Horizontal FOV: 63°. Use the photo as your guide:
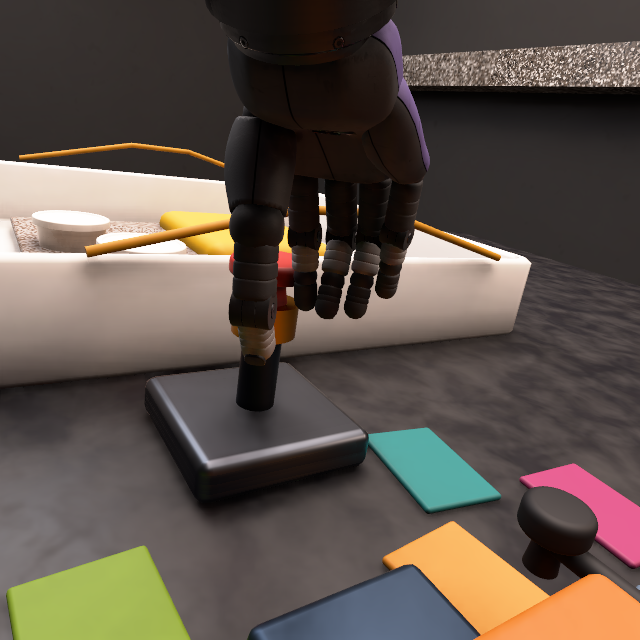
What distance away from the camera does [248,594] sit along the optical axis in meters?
0.245

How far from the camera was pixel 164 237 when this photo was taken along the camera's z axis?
39.0 centimetres

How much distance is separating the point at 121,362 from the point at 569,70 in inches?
57.13

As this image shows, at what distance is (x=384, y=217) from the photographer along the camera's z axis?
0.916 ft

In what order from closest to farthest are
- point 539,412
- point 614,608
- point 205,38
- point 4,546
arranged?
point 614,608, point 4,546, point 539,412, point 205,38

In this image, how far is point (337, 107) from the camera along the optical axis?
0.180 metres

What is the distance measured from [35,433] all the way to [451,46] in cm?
196.2

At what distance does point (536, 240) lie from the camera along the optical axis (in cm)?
162.5

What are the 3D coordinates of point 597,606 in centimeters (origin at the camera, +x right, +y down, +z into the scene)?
(8.4, 8.6, 15.8)

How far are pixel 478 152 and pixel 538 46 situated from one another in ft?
1.143

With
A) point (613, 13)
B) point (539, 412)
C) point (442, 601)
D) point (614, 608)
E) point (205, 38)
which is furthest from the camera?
point (205, 38)

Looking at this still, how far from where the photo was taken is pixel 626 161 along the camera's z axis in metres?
1.389

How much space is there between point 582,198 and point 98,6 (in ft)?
6.215

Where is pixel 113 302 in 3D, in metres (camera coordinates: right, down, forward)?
(-0.156, -0.013, 0.396)

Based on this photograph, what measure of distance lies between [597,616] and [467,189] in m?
1.824

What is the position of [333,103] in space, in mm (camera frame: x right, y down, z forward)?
(5, -73, 178)

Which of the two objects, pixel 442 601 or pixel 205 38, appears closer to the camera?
pixel 442 601

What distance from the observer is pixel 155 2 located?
6.958 feet

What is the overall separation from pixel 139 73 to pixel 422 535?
7.693 feet

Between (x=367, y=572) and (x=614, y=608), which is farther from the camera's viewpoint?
(x=367, y=572)

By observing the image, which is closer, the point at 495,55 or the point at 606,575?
the point at 606,575

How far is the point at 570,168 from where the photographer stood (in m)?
1.520

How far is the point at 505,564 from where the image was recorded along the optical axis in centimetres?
28.1
